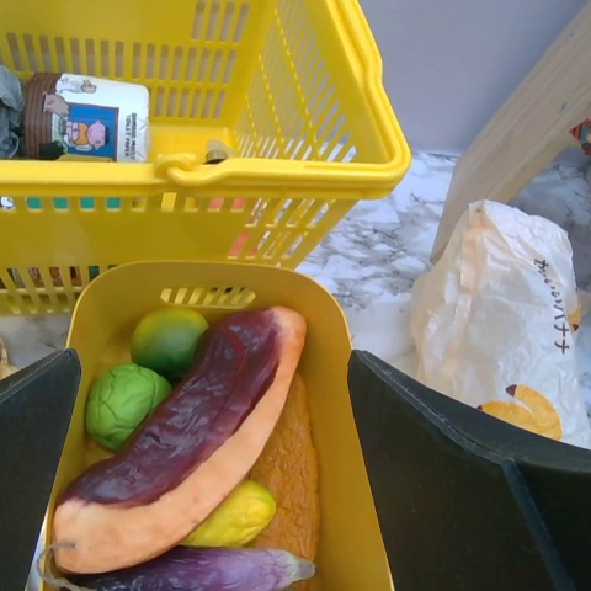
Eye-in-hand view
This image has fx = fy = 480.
- An arrow drawn on the photo from the lemon near (246, 511) to the red-brown long slice near (121, 534) points which way horizontally, right or left?
- Left
- If a push sent the lemon near (246, 511) sliding toward the red-brown long slice near (121, 534), which direction would it head from the camera's viewpoint, right or left?
- Left
